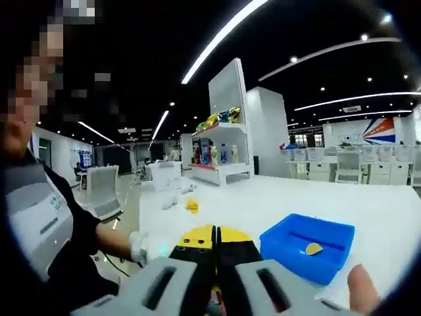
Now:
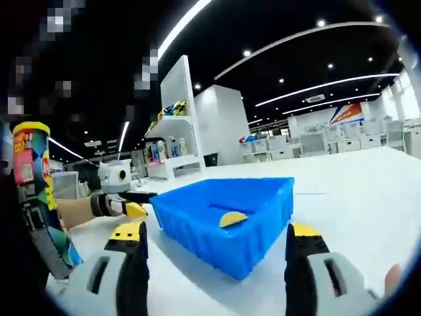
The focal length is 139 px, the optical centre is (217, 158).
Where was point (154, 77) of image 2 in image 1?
[201, 74]
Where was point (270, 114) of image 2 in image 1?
[306, 119]
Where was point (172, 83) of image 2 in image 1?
[222, 85]
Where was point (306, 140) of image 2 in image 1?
[343, 158]
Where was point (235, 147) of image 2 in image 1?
[274, 151]
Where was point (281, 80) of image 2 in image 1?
[323, 88]
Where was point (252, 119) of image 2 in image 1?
[289, 122]
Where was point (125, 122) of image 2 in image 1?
[164, 113]
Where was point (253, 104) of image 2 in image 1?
[292, 108]
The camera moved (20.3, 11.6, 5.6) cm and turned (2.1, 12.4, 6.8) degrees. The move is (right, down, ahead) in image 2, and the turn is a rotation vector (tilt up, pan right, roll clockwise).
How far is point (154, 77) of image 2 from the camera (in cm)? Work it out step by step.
Same point in image 1: (201, 74)
Lens distortion: too large to triangulate
Depth ~ 255.9 cm
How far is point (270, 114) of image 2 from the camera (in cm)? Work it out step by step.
Same point in image 1: (306, 119)
Lens distortion: too large to triangulate
Depth ~ 559.3 cm
